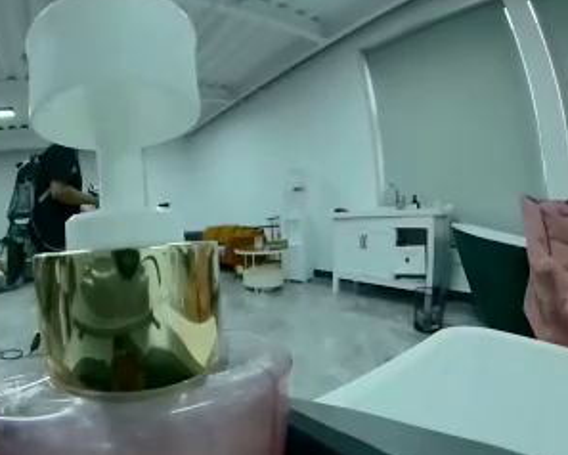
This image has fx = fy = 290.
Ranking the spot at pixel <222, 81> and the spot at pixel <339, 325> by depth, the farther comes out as the spot at pixel <222, 81>.
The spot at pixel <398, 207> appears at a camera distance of 9.7 ft.
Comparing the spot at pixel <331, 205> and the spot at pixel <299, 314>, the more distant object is the spot at pixel <331, 205>.
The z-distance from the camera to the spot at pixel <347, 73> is 10.7 ft.
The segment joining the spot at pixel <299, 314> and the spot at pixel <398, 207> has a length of 4.7 ft.
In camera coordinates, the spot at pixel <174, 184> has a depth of 16.5 ft.
